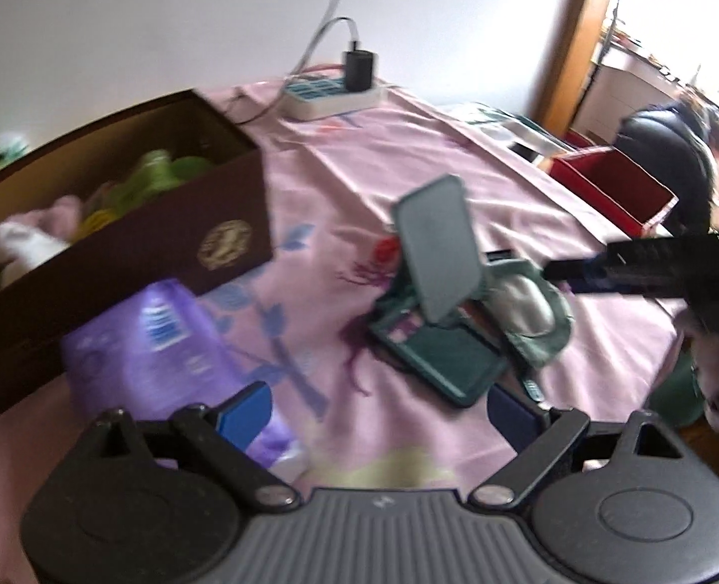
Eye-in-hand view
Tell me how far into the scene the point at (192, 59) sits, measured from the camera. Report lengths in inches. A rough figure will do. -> 21
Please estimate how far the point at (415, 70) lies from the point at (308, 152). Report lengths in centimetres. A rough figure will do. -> 60
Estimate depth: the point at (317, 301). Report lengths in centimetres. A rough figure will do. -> 30
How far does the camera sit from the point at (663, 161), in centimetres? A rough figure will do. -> 95
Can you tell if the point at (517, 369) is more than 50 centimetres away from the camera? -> No
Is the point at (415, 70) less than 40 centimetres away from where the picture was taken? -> No
